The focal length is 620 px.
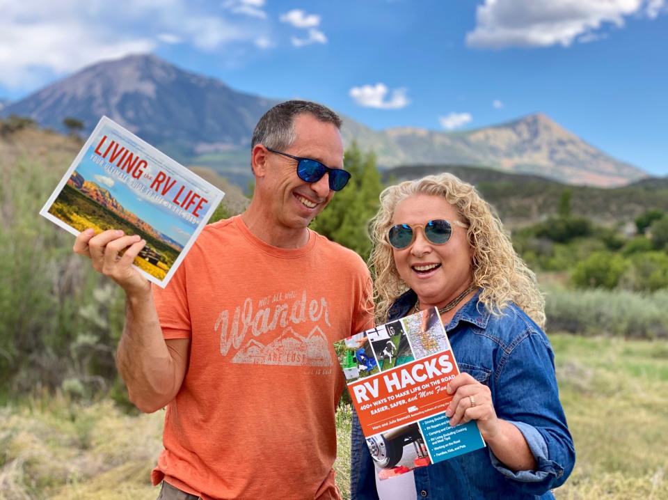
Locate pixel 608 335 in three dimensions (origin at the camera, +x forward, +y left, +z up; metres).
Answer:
(14.80, -6.54, -2.03)

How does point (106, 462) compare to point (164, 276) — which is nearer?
point (164, 276)

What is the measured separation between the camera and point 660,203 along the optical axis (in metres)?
49.1

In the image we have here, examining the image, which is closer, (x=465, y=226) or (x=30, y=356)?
(x=465, y=226)

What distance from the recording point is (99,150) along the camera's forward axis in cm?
184

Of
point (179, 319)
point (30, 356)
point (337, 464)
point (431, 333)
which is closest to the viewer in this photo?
point (431, 333)

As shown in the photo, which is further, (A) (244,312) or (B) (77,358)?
(B) (77,358)

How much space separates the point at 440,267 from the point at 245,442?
88 cm

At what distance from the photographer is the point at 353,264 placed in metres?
2.41

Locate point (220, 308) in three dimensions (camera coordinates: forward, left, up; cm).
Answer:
(214, 39, -20)

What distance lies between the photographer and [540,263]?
94.4ft

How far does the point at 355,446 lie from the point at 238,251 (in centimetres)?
79

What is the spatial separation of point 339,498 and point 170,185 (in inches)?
53.1

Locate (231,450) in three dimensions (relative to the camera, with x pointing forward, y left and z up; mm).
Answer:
(2109, 348, -679)

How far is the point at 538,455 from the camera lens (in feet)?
5.52

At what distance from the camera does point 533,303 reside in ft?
6.91

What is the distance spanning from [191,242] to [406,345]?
71 cm

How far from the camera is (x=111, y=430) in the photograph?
21.2ft

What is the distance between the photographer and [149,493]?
4.79m

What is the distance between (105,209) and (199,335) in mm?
558

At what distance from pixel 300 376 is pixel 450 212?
0.76m

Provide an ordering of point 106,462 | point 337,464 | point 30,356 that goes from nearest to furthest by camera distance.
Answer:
point 337,464 < point 106,462 < point 30,356

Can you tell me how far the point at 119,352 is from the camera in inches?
79.4
